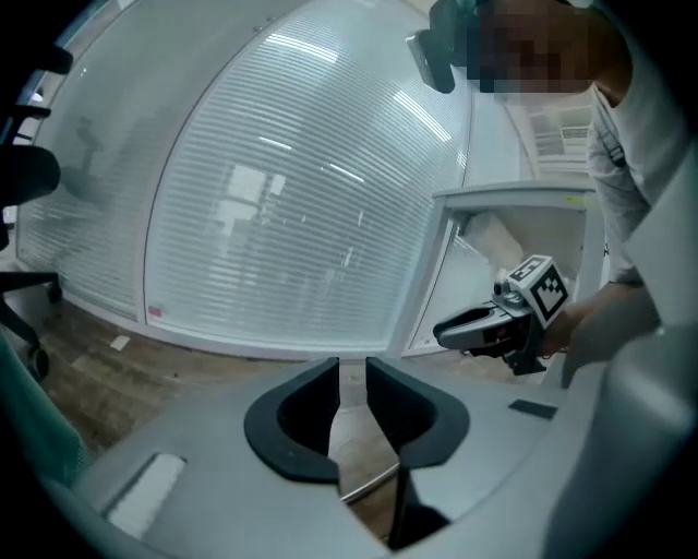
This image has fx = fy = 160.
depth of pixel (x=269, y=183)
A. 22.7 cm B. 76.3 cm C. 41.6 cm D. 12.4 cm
C.
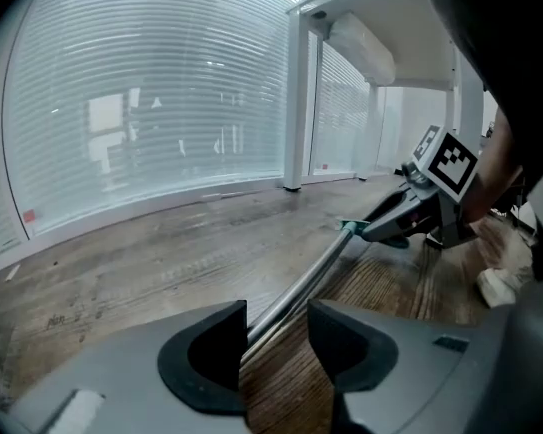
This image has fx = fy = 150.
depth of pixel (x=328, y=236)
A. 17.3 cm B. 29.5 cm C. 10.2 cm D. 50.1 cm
B.
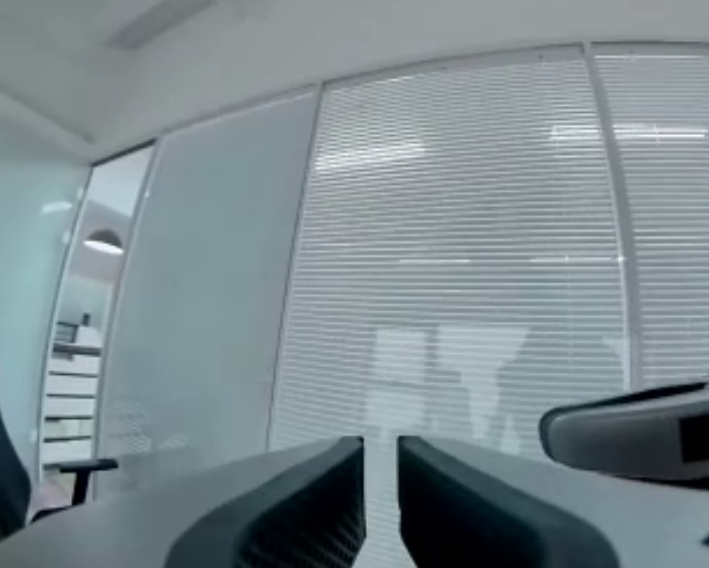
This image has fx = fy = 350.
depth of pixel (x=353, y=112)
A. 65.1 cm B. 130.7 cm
B.
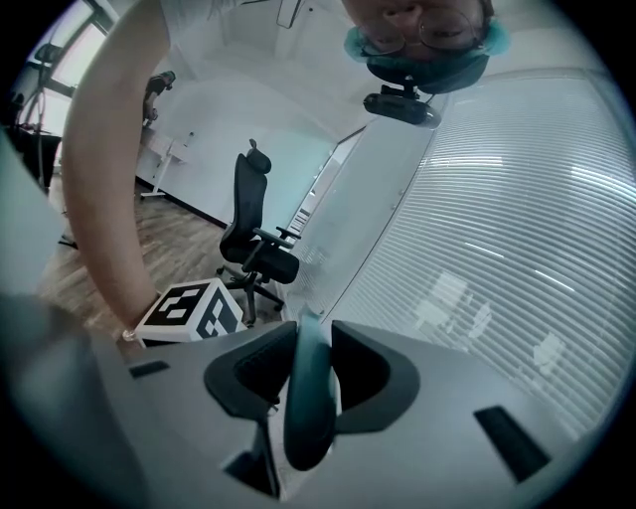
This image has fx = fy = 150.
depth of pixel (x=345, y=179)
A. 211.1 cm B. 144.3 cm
B.
